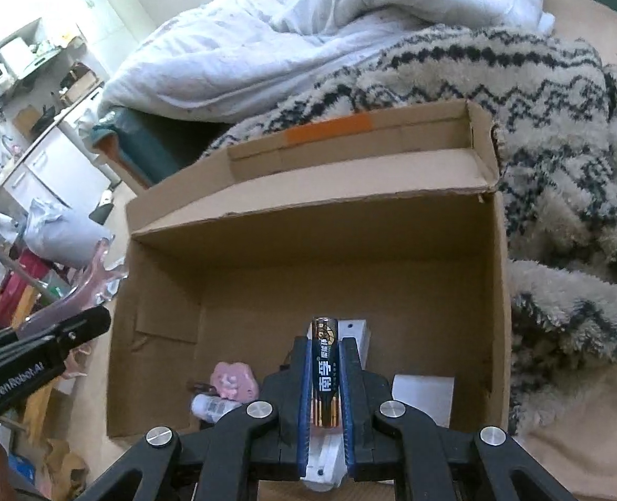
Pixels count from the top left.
distance camera to pixel 325,340 (centimeters): 11.7
pixel 563,172 depth (centimeters): 18.4
depth reading for pixel 384,292 (centimeters): 24.7
Euclidean pixel 276,168–pixel 291,248 (centimeters): 15.8
pixel 563,112 camera distance (centimeters): 21.1
